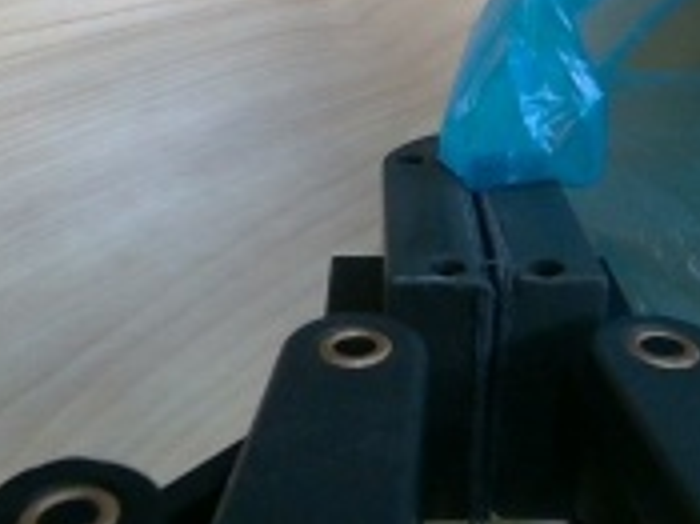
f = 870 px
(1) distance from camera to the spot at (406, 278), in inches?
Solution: about 3.3 in
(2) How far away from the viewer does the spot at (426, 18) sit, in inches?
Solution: about 13.4 in
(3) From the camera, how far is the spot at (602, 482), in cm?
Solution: about 7.6 cm
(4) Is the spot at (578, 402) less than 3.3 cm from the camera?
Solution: no
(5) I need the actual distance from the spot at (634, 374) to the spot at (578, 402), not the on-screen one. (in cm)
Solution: about 1.0 cm
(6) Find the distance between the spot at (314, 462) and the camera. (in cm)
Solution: about 6.3 cm
